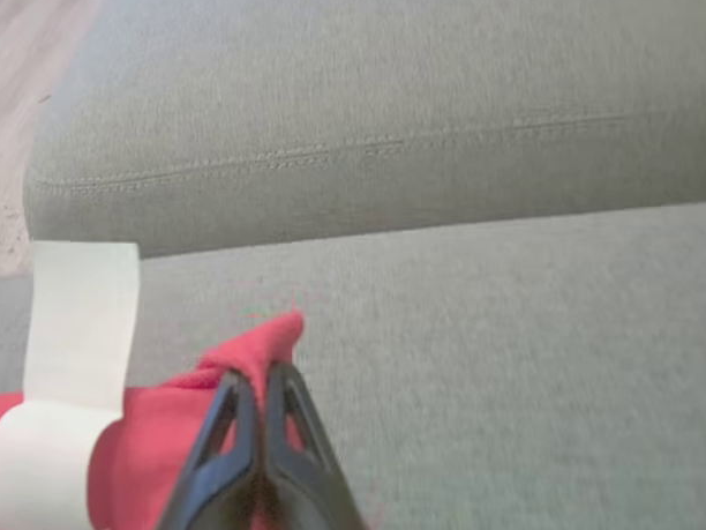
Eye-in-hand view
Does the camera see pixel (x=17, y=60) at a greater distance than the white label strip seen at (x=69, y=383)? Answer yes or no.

Yes.

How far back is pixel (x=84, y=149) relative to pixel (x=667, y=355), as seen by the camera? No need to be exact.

Approximately 8 inches.

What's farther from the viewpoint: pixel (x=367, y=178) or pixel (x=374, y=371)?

Pixel (x=367, y=178).

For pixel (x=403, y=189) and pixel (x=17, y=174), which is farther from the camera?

Pixel (x=17, y=174).

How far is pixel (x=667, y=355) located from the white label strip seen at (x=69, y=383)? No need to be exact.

Approximately 8 inches.

